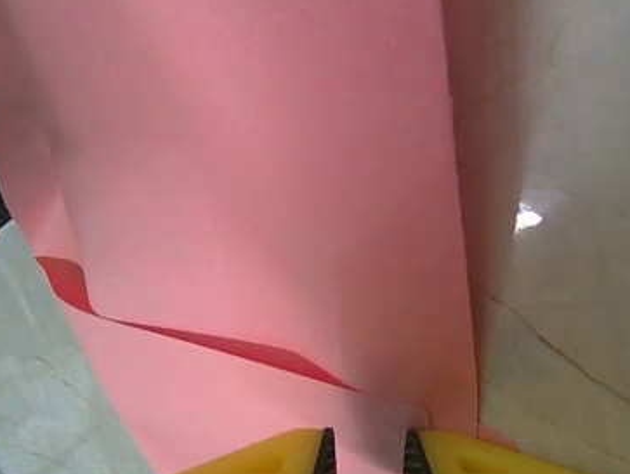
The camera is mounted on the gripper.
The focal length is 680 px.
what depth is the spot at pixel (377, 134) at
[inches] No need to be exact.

approximately 3 in

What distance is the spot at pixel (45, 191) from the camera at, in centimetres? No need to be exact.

approximately 15 cm

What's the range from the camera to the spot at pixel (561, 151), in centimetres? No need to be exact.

approximately 6 cm

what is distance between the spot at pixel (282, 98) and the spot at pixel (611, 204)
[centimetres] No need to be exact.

approximately 4 cm

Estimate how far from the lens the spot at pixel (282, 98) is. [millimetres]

approximately 88 mm

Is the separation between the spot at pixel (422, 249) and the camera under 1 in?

nope

